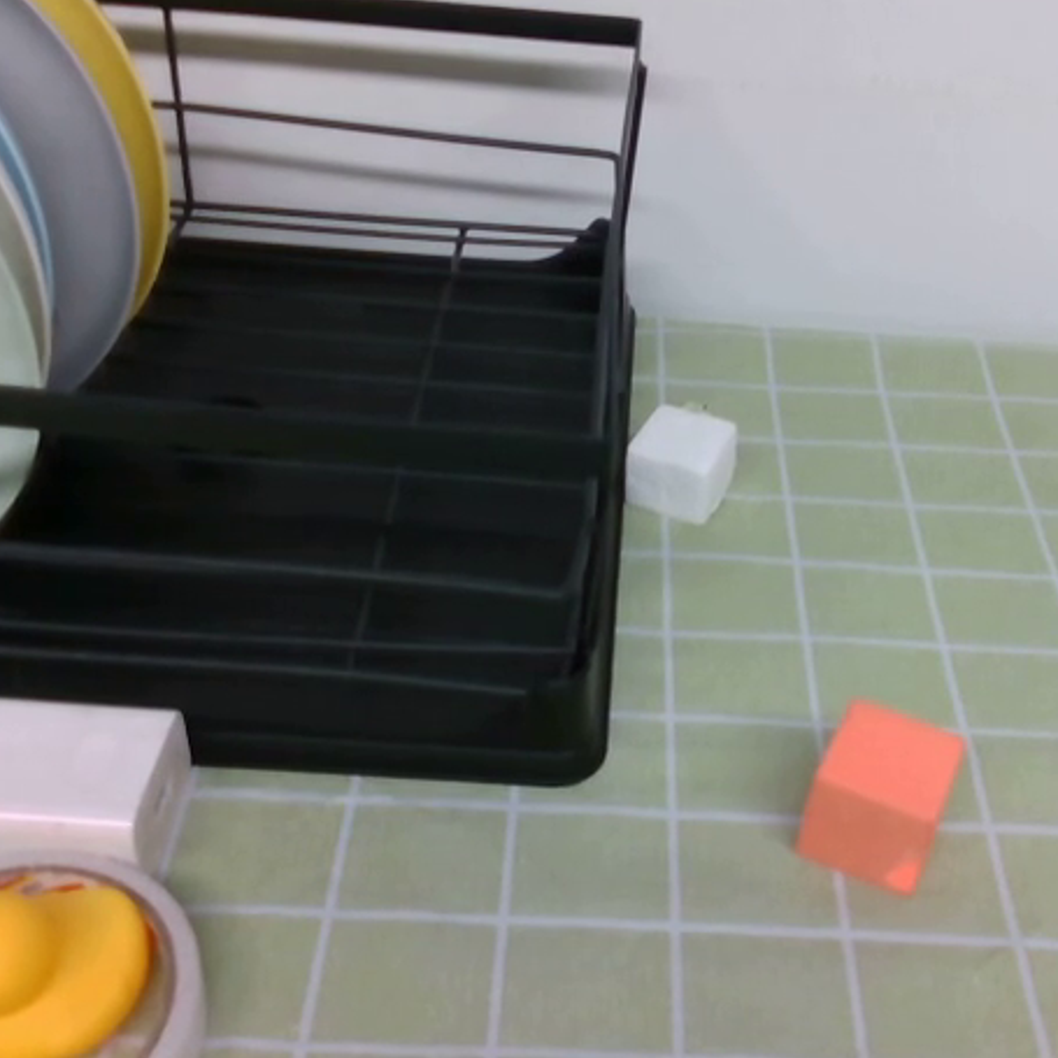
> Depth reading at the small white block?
It's about 54.9 cm away.
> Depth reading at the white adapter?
It's about 40.6 cm away.
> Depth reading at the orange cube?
It's about 41.6 cm away.
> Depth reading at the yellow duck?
It's about 35.4 cm away.
